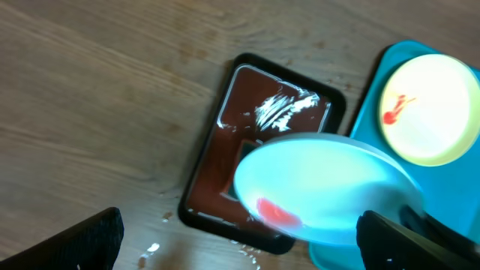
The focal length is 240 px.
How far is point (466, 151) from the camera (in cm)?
42.4
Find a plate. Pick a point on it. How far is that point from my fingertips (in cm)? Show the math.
Where the fingertips would meet: at (238, 221), depth ≈ 9.5 cm
Plate: at (429, 112), depth ≈ 42.2 cm
Forward = object depth - fingertip depth = 42.2 - 9.5 = 32.7 cm
Right of the fingertips ≈ 33.1 cm
Down from the fingertips ≈ -7.5 cm
Total distance = sqrt(forward^2 + right^2 + down^2) = sqrt(32.7^2 + 33.1^2 + (-7.5)^2) = 47.1 cm
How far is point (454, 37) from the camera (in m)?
0.423
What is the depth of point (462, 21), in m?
0.423
